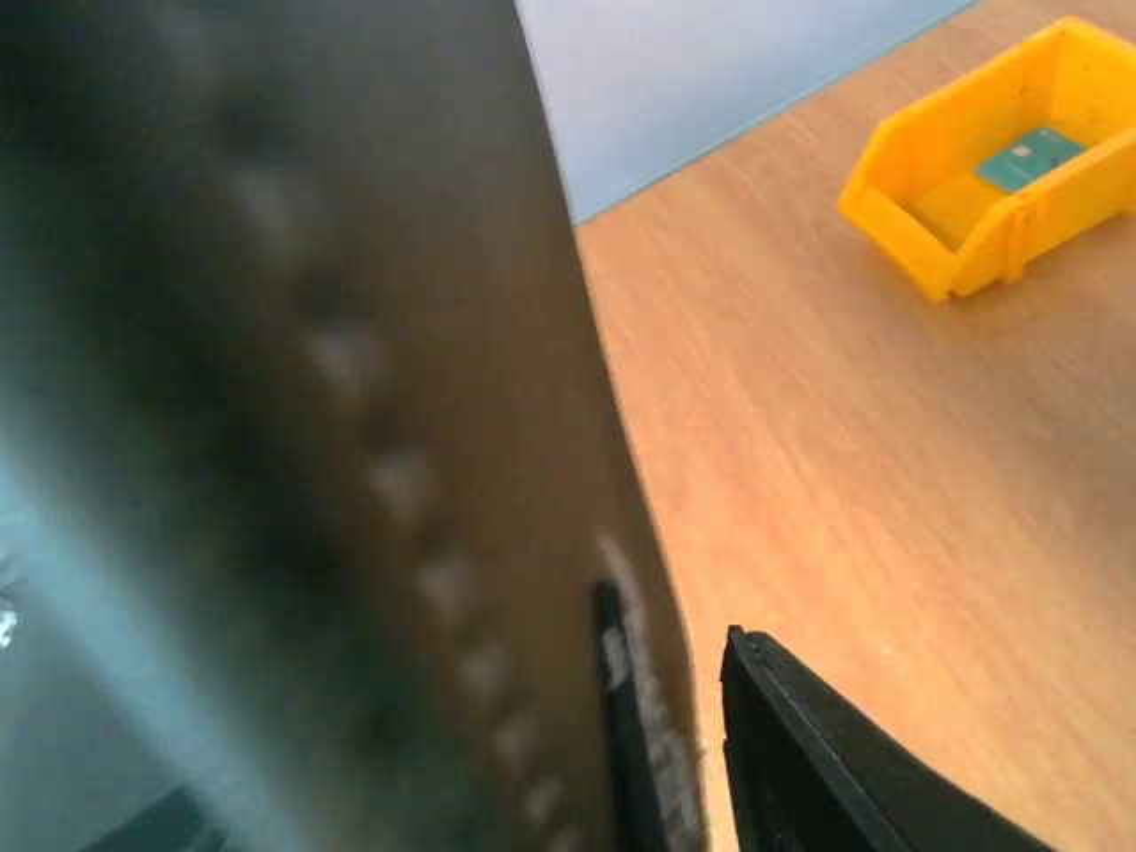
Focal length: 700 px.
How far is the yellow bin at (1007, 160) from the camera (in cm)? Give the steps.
Real size ≈ 12.9 cm
Edge pixels: (961, 80), (1055, 245)
Size in the image = √((1055 - 961)² + (245 - 80)²) = 190 px
Depth = focal length × real size / size in the image = 700 × 12.9 / 190 = 47.5 cm
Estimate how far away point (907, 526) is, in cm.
41.0
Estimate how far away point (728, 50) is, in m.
0.661
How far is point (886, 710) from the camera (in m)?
0.365
